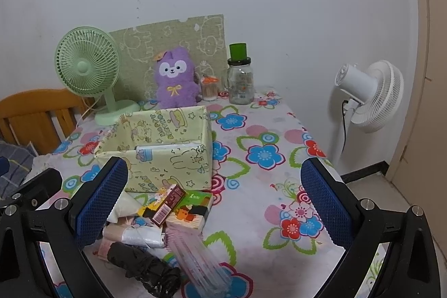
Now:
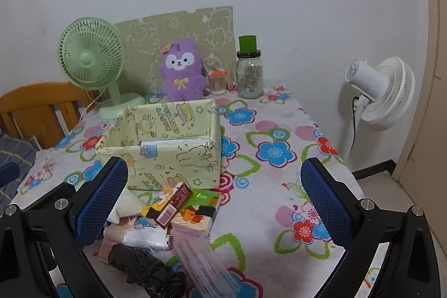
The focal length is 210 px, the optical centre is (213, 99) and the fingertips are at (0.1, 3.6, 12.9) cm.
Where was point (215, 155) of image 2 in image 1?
[207, 158]
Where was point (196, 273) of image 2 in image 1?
[191, 267]
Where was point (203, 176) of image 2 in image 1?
[196, 178]
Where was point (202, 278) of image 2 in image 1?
[196, 272]
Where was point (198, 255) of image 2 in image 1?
[192, 251]
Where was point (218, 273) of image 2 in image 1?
[211, 267]
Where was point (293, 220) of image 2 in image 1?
[281, 218]
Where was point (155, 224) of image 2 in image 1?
[151, 223]
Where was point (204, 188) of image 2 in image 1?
[196, 189]
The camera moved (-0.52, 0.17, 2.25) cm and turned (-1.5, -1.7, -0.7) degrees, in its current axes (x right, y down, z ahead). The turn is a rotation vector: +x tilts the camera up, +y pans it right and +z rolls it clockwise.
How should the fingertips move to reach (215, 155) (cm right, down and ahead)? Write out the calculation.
Same point in image 1: (207, 158)
Lens distortion: small
Without the rotation = (207, 158) rotated by (1.5, 1.7, 0.7) degrees = (213, 152)
Parallax in y = 152 - 155 = -3 px, too small to triangulate
Depth by eye ≈ 29.3 cm
Right of the camera ≈ 0.3 cm
Down from the camera ≈ 8.1 cm
Offset = (right, down, depth) - fingertips = (0.3, 8.1, 29.3) - (0.1, 3.6, 12.9) = (0.2, 4.5, 16.4) cm
Between the fingers? no
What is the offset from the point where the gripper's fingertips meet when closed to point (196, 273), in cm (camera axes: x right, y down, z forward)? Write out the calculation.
Same point in image 1: (191, 267)
Lens distortion: too large to triangulate
Depth by eye ≈ 17.2 cm
Right of the camera ≈ -1.9 cm
Down from the camera ≈ 19.2 cm
Offset = (right, down, depth) - fingertips = (-1.9, 19.2, 17.2) - (0.1, 3.6, 12.9) = (-2.0, 15.6, 4.3) cm
Between the fingers? no
